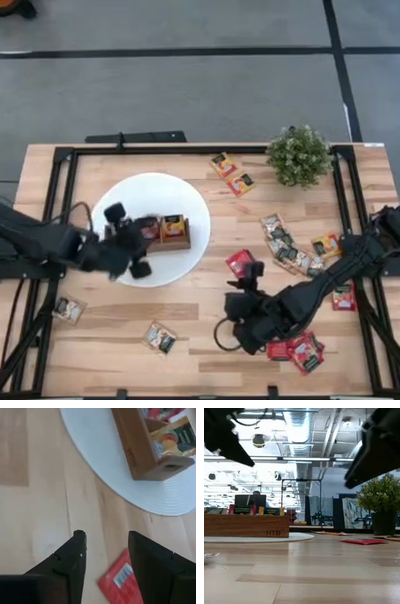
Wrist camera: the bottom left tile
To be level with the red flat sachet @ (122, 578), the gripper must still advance 0.073 m.
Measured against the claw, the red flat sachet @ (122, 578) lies right.
